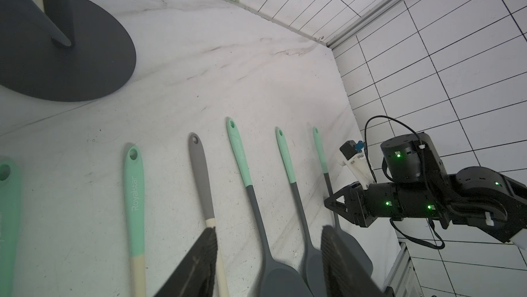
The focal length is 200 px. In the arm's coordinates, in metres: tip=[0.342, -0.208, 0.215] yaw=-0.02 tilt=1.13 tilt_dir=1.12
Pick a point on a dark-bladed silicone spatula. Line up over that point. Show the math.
Dark-bladed silicone spatula: at (281, 281)
Spot straight below the gripper: (155, 235)
Gap right in the picture ~ 0.191 m
Gap up in the picture ~ -0.058 m
Picture right, in the arm's axes = (cos(yaw), sin(yaw)) = (cos(-0.02), sin(-0.02)) = (1.000, -0.020)
Picture up, in the arm's axes = (-sin(yaw), cos(yaw)) = (0.020, 1.000)
Move = gap right * picture right + gap up * picture up = 0.191 * (1.000, -0.020) + (-0.058) * (0.020, 1.000) = (0.190, -0.062) m
Goal = tip + move = (0.342, -0.208) + (0.190, -0.062) = (0.532, -0.270) m
Distance to move = sqrt(0.190**2 + (-0.062)**2) = 0.200 m
Lined up to begin with (within 0.02 m)? 0.200 >= 0.02, so no
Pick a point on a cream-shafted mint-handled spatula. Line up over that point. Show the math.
Cream-shafted mint-handled spatula: at (134, 172)
Spot straight below the gripper: (155, 235)
Gap right in the picture ~ -0.039 m
Gap up in the picture ~ 0.059 m
Picture right, in the arm's axes = (cos(yaw), sin(yaw)) = (cos(-0.02), sin(-0.02)) = (1.000, -0.020)
Picture up, in the arm's axes = (-sin(yaw), cos(yaw)) = (0.020, 1.000)
Move = gap right * picture right + gap up * picture up = -0.039 * (1.000, -0.020) + 0.059 * (0.020, 1.000) = (-0.038, 0.060) m
Goal = tip + move = (0.342, -0.208) + (-0.038, 0.060) = (0.304, -0.148) m
Distance to move = sqrt((-0.038)**2 + 0.060**2) = 0.071 m
Lined up to begin with (within 0.02 m)? 0.071 >= 0.02, so no
